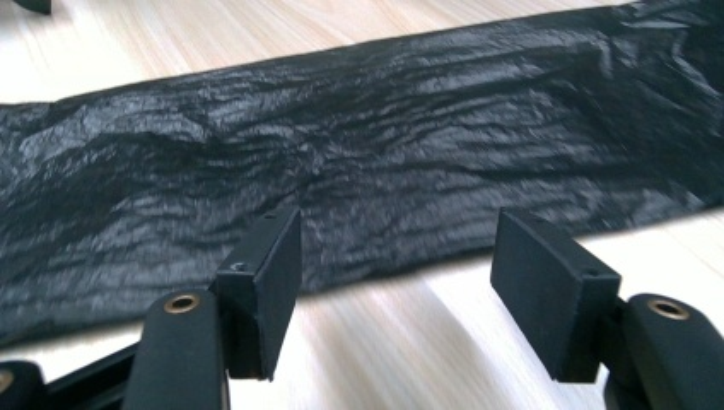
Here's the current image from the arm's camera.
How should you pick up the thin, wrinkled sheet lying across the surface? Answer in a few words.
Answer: Pinch an edge and lift gently
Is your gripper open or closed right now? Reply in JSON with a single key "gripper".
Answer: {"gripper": "open"}
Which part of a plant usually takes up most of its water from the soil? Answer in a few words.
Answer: The roots
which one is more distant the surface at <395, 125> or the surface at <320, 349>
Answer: The surface at <395, 125>.
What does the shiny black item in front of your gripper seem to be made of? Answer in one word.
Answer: Plastic
